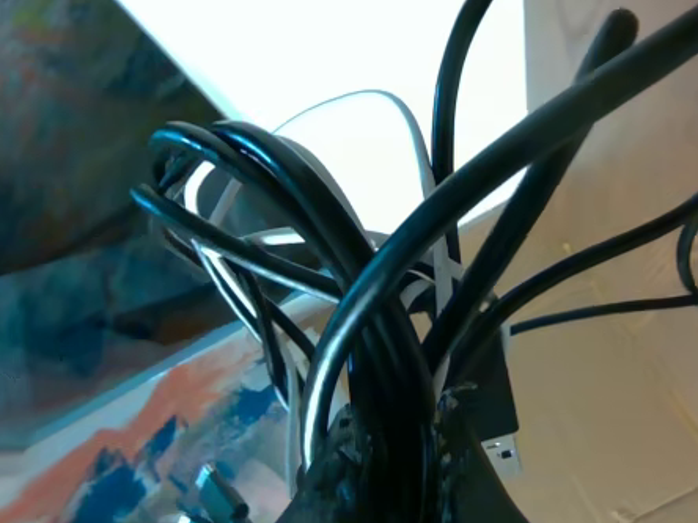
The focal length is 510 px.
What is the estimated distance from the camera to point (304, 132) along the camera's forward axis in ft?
2.13

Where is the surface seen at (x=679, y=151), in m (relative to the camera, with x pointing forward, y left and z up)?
(0.443, -0.303, 0.101)

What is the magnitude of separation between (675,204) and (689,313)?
18.1 centimetres

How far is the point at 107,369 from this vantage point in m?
1.23

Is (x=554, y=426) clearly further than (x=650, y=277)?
Yes

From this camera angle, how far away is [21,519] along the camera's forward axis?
46.29 inches

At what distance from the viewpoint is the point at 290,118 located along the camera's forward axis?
608mm

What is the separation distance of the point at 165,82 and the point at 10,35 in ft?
2.41

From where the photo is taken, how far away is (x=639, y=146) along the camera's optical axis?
1.664 ft

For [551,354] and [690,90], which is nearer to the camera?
[690,90]

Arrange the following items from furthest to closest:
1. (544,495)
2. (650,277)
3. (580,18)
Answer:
(544,495)
(650,277)
(580,18)

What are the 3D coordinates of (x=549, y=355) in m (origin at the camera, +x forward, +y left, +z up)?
(0.920, -0.373, -0.175)

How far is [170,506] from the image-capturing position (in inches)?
42.27

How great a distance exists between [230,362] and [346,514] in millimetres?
1120

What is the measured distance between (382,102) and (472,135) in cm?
21.5

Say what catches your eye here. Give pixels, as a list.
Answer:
- strands (360, 283)

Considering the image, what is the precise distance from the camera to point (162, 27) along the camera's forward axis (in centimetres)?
46.9

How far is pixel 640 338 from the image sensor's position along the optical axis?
0.84 metres
